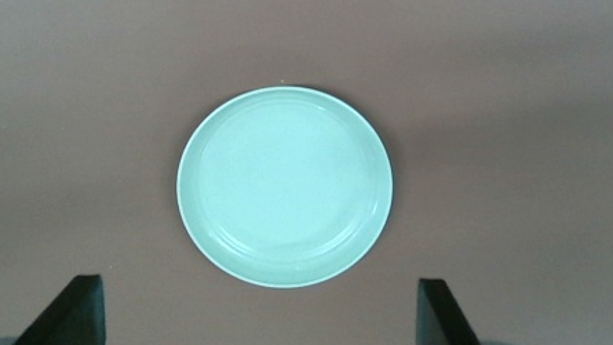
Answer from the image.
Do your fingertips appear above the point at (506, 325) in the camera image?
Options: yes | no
yes

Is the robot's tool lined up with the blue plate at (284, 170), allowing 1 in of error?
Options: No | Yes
No

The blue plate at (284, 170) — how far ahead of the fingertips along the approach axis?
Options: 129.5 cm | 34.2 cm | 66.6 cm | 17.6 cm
34.2 cm

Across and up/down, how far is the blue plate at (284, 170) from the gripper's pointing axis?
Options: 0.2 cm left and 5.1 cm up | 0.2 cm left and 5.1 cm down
0.2 cm left and 5.1 cm down

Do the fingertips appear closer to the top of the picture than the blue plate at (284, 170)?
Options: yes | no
no

